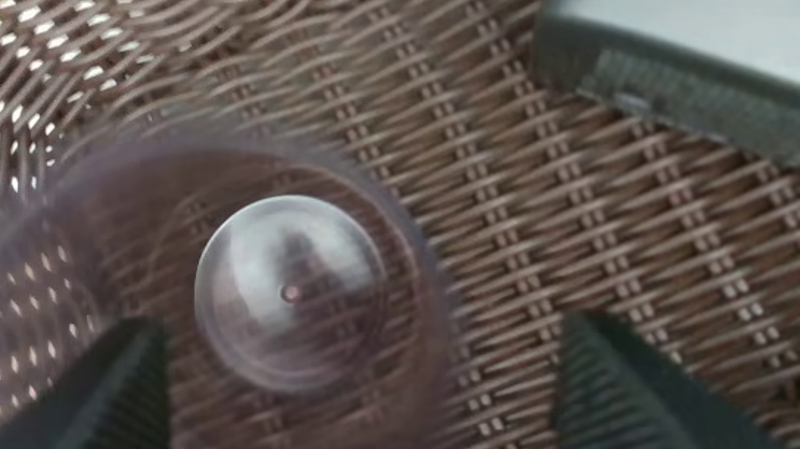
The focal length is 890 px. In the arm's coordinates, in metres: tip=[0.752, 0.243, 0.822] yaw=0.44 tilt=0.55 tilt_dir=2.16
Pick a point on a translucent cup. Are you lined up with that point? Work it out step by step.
Translucent cup: at (285, 283)
Where the gripper would land: (384, 308)
Offset right in the picture ≈ -0.024 m
Offset up in the picture ≈ 0.006 m
Picture right, in the arm's axes = (cos(yaw), sin(yaw)) = (cos(0.44), sin(0.44)) = (0.905, 0.426)
Picture up, in the arm's axes = (-sin(yaw), cos(yaw)) = (-0.426, 0.905)
Move = offset right × picture right + offset up × picture up = -0.024 × (0.905, 0.426) + 0.006 × (-0.426, 0.905) = (-0.024, -0.005) m
Goal = tip + move = (0.752, 0.243) + (-0.024, -0.005) = (0.728, 0.238) m
Distance to move = √((-0.024)² + (-0.005)²) = 0.025 m
Lined up (within 0.02 m)? 0.025 ≥ 0.02, so no
